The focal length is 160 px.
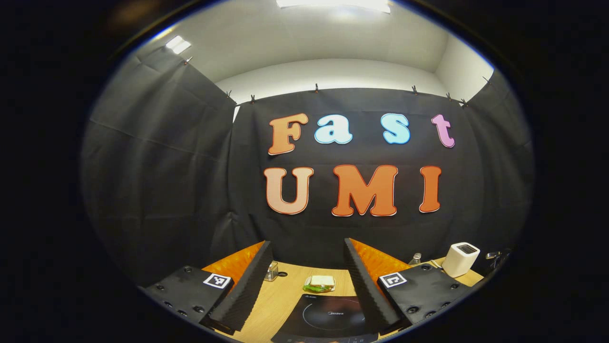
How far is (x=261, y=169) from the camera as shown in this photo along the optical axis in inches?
35.68

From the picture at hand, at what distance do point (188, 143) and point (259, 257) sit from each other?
798mm

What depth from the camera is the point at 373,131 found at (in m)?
0.732

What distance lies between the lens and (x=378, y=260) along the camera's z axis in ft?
0.292

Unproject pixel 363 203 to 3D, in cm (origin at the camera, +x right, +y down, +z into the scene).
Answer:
(29.6, 17.5, 70.9)

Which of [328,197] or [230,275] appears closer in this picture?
[230,275]

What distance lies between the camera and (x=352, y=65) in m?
1.568

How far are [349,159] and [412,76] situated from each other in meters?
2.071

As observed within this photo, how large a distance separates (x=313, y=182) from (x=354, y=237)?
0.406 metres

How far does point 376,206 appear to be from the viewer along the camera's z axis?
68.9 centimetres

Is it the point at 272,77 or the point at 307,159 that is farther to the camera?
the point at 272,77

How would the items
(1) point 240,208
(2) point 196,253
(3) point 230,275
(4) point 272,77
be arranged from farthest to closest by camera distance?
(4) point 272,77 → (1) point 240,208 → (2) point 196,253 → (3) point 230,275

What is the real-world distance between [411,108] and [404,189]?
0.559m

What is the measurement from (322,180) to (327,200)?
12.4 cm

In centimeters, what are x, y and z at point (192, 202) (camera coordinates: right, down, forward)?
(-57.2, 17.6, 61.5)

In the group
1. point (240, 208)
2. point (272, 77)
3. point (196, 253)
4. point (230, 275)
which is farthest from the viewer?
point (272, 77)

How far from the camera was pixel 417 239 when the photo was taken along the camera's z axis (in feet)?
1.952

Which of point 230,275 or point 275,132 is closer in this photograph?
point 230,275

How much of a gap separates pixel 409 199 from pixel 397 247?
1.040ft

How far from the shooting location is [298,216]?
2.626 ft

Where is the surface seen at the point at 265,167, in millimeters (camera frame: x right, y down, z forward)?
(-236, -34, 898)

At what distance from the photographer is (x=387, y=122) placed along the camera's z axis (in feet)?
2.336

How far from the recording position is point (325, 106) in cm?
83.4
